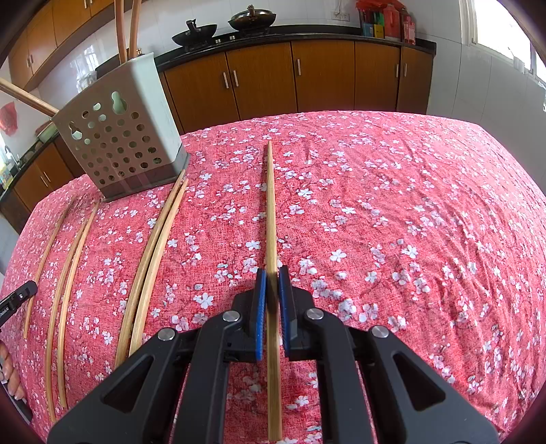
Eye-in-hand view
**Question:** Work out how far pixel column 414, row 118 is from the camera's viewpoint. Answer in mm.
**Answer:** ~282 mm

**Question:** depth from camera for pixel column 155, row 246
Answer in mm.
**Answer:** ~154 mm

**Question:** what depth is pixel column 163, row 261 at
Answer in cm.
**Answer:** ~14.9 cm

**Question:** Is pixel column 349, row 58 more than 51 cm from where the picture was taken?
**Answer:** yep

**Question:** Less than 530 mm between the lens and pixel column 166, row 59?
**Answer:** nope

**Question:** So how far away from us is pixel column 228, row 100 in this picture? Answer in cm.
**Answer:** ~112.0 cm

